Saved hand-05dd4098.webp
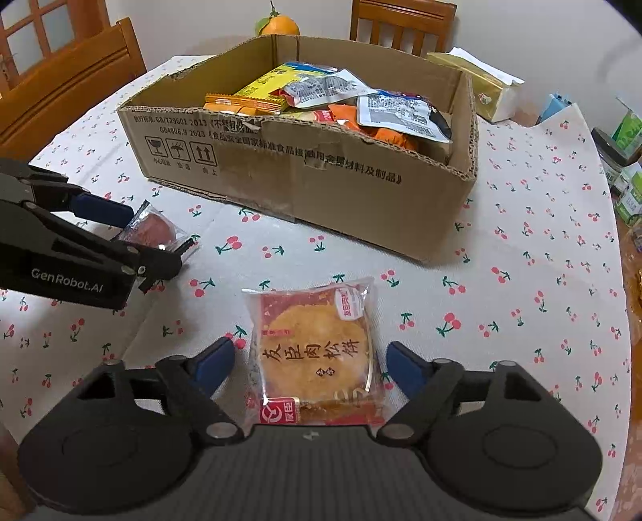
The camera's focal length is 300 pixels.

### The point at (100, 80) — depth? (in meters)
0.382

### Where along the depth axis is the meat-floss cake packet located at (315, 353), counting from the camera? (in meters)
0.126

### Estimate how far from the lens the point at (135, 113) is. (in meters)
0.163

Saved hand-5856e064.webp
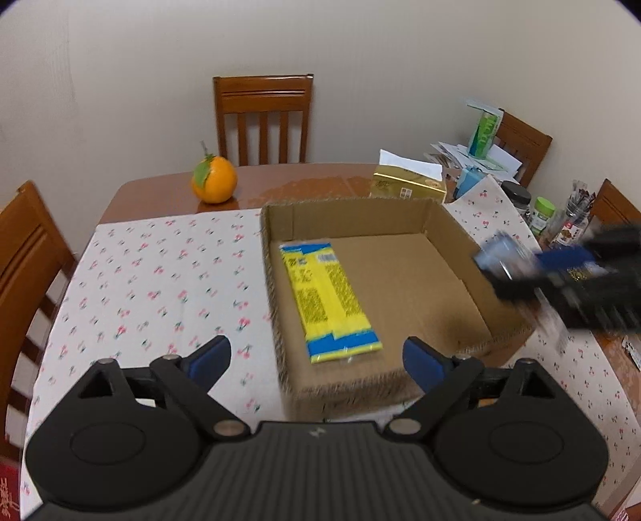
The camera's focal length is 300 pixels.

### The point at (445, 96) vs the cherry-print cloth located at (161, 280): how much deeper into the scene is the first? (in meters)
0.804

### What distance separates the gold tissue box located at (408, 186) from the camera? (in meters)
0.478

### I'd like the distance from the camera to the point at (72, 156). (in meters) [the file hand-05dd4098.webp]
0.270

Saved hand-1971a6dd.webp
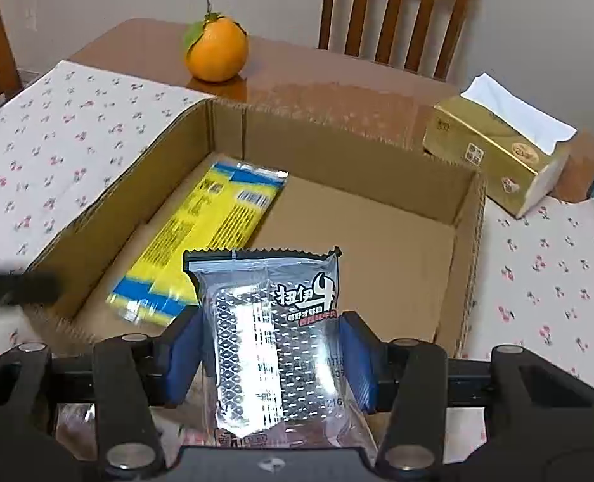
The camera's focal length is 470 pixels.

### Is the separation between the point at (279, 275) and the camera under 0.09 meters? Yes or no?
no

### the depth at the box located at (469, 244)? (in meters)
0.324

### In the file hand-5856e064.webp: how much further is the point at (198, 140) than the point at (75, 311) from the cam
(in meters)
0.806

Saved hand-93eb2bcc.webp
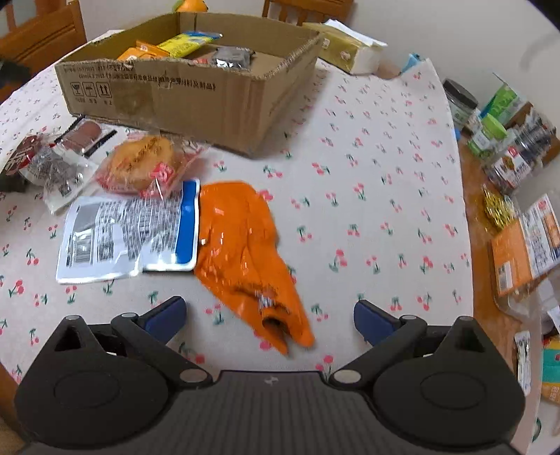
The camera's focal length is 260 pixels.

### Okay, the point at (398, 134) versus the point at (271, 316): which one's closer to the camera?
point at (271, 316)

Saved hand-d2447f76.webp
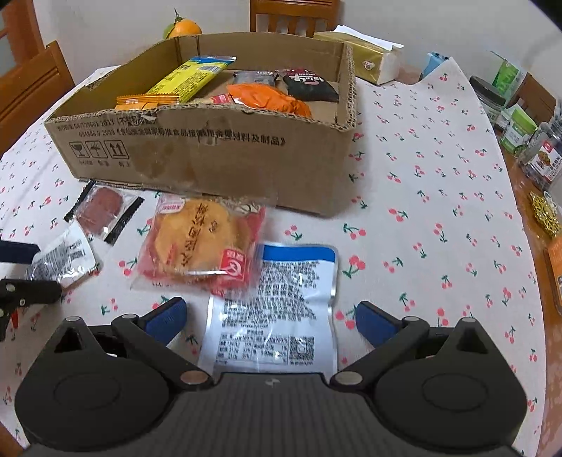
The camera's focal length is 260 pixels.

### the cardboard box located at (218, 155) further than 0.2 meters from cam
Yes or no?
no

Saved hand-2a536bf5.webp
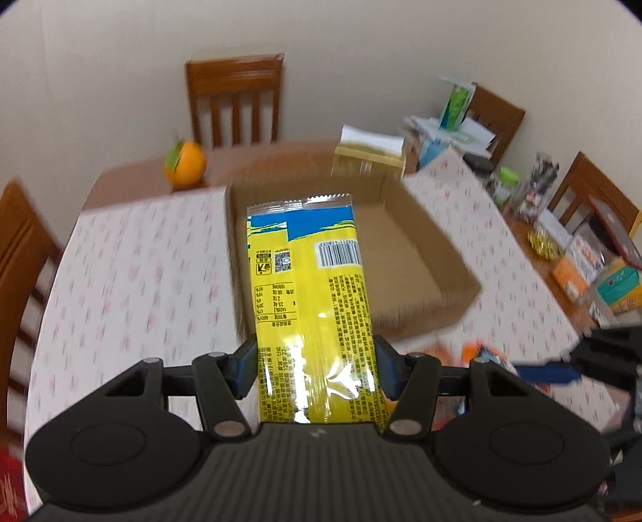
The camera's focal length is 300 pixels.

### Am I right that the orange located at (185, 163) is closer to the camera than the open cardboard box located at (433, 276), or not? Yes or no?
no

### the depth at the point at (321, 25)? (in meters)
0.907

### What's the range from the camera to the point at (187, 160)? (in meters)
0.452

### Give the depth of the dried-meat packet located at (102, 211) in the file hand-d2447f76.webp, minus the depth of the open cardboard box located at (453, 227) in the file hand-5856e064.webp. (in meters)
-0.188

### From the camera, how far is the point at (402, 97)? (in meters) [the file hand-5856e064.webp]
1.137

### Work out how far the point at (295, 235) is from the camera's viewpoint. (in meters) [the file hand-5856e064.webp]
0.399

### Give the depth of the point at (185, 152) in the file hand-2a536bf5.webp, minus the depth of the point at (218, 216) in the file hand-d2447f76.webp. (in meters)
0.290

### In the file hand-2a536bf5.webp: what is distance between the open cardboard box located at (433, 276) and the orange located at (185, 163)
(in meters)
0.429

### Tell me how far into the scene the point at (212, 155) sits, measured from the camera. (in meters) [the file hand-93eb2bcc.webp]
0.214

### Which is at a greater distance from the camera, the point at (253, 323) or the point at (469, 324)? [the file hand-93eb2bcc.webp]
point at (253, 323)

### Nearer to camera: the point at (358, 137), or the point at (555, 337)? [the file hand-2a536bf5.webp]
point at (555, 337)

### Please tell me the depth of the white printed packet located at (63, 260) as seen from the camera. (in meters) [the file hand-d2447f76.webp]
0.153

